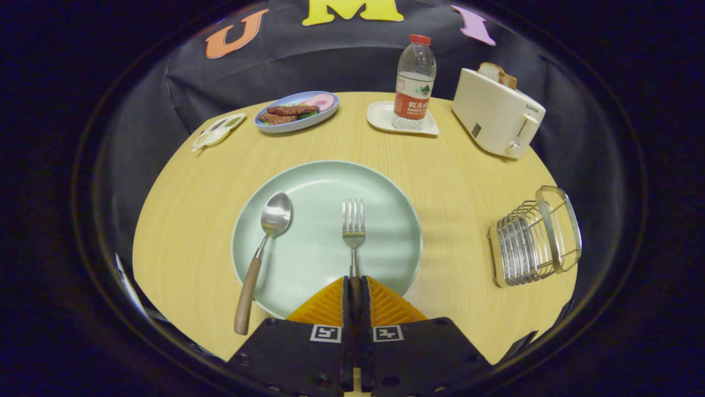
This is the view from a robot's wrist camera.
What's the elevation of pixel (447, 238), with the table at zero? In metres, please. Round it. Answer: 0.00
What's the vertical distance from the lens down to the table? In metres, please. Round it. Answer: 0.19
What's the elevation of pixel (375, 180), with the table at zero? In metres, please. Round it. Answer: 0.02
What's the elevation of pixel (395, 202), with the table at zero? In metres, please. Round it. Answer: 0.02
